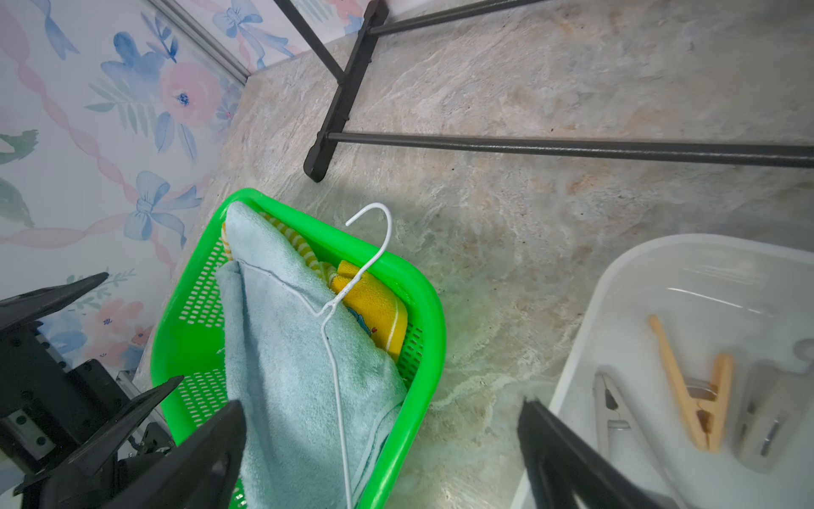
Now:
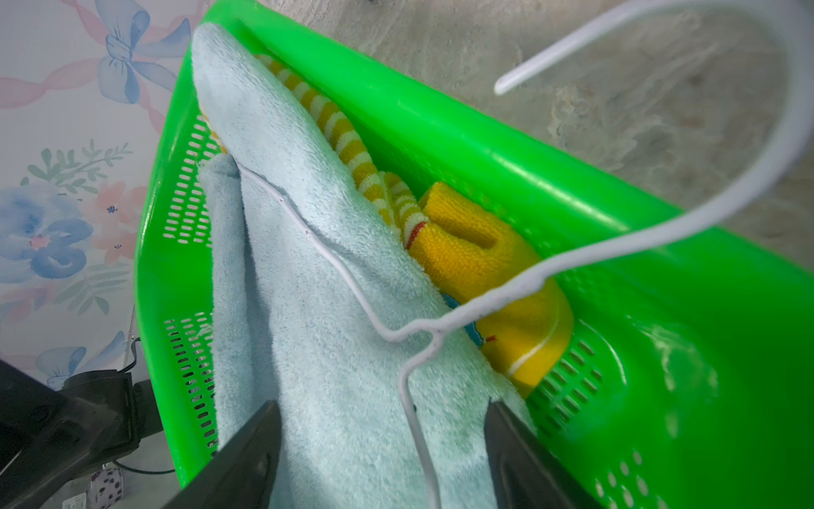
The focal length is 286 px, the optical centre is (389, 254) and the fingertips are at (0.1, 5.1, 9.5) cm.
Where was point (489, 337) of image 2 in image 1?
[373, 328]
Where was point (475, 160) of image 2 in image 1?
[355, 251]
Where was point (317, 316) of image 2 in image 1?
[287, 324]
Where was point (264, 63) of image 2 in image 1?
[262, 216]
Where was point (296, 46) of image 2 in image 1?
[277, 209]
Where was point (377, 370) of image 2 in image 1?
[315, 341]
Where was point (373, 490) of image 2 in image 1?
[316, 415]
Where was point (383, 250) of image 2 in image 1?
[317, 286]
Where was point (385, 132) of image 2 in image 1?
[320, 242]
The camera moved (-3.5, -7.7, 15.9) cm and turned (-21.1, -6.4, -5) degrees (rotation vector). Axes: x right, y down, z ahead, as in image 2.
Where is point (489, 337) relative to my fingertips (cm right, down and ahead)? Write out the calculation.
In image 1: (373, 328)
Lens distortion: small
Without the rotation = (373, 328) rotated by (21.1, 6.4, 5) degrees = (404, 221)
Parallax in y = 221 - 337 = -116 px
Pixels from centre = 221 - 254 = -33 px
Depth = (focal length * move down - pixels from centre * move ahead) / parallax = (286 * (-7.7) - (-33) * 15.9) / (-116) = (-2202.2 - (-524.7)) / (-116) = -1677.5 / (-116) = 14.5 cm
Right of the camera ≈ 5.1 cm
Down from the camera ≈ 3.9 cm
Offset = (right, down, depth) - fingertips = (5.1, 3.9, 14.5) - (0.1, 5.1, 9.5) = (5.0, -1.2, 5.0) cm
Would the fingertips close on that exact spot? no
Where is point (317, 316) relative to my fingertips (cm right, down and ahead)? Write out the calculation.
In image 1: (287, 324)
Lens distortion: small
Without the rotation = (287, 324) rotated by (21.1, 6.4, 5) degrees = (322, 209)
Parallax in y = 209 - 316 = -107 px
Pixels from centre = 209 - 254 = -45 px
Depth = (focal length * move down - pixels from centre * move ahead) / parallax = (286 * (-7.7) - (-45) * 15.9) / (-107) = (-2202.2 - (-715.5)) / (-107) = -1486.7 / (-107) = 13.9 cm
Right of the camera ≈ -3.5 cm
Down from the camera ≈ 2.8 cm
Offset = (right, down, depth) - fingertips = (-3.5, 2.8, 13.9) - (0.1, 5.1, 9.5) = (-3.6, -2.3, 4.4) cm
Would the fingertips close on that exact spot? no
